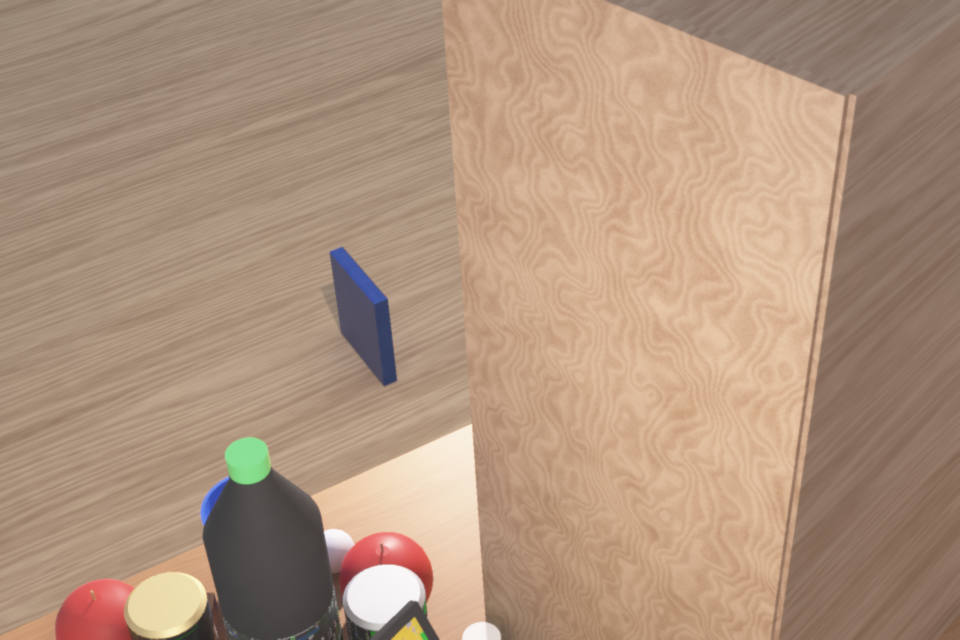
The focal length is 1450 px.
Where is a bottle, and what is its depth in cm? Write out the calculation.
Location: (269, 554)
Endpoints: (206, 554), (324, 533)
Apparent span = √((324 - 206)² + (554 - 533)²) = 120 px
Real span ≈ 8.6 cm
Distance = focal length · real span / apparent span = 1450 · 8.6 / 120 = 103.9 cm
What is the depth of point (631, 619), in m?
1.034
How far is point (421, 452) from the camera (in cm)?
144.4
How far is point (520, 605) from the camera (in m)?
1.144
